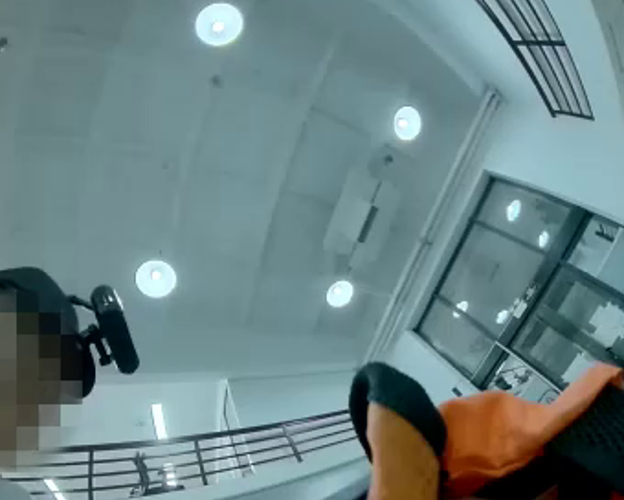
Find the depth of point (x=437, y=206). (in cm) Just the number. 447
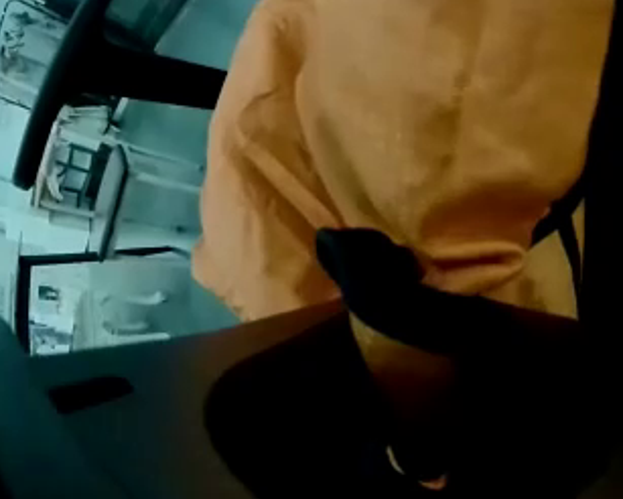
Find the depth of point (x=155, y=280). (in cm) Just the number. 157
